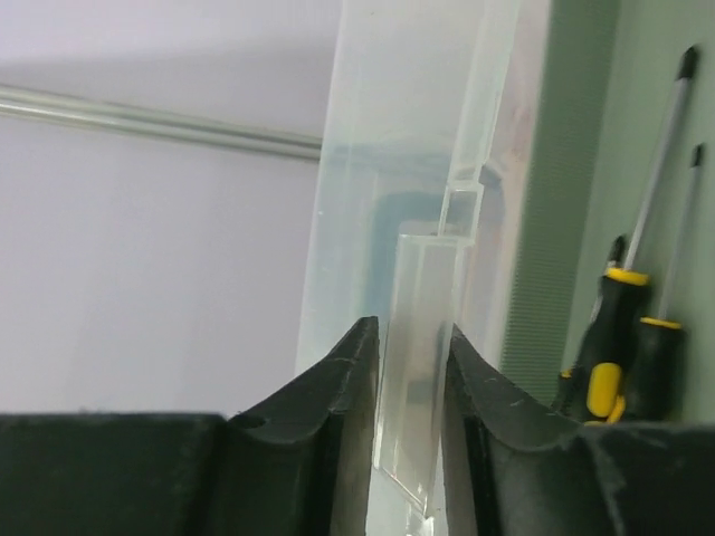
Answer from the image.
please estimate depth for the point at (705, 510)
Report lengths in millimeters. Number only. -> 28
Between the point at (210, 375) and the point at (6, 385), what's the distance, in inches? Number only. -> 9.3
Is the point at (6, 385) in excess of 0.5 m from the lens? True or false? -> True.
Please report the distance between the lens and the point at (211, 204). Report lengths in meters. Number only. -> 0.735
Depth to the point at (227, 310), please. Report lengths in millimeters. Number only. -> 700
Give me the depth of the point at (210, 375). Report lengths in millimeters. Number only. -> 672
